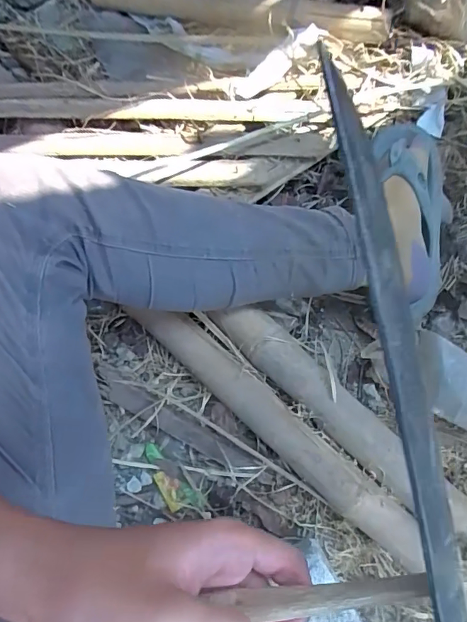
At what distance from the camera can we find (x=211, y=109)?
2.061 ft

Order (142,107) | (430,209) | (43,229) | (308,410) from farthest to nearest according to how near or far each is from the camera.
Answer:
1. (142,107)
2. (430,209)
3. (308,410)
4. (43,229)

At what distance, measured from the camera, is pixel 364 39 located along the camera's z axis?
25.86 inches

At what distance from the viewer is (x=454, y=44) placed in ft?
2.037

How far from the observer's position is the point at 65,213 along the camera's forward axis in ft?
1.342

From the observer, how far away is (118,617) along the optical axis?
0.171 meters

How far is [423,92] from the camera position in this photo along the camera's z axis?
2.110ft

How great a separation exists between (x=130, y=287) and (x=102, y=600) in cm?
31.2

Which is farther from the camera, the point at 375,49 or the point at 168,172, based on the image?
the point at 375,49

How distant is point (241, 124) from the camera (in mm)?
626

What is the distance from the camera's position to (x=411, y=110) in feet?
2.147

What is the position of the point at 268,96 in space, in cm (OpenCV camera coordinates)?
(5.6, -28.6, 64.8)

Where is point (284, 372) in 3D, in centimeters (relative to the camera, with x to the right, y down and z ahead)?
(6.0, 7.3, 49.4)

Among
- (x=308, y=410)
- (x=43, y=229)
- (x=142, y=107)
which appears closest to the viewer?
(x=43, y=229)

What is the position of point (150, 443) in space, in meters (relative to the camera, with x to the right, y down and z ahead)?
(-0.092, 0.160, 0.536)

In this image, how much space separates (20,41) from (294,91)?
0.373m

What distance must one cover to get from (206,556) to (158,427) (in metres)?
0.329

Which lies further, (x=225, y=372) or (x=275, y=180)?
(x=275, y=180)

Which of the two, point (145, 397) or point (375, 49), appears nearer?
point (145, 397)

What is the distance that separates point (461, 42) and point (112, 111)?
0.476 metres

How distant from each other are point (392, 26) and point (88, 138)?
0.435 meters

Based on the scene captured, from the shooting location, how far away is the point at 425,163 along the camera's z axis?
0.565m

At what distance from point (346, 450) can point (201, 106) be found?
0.474 meters
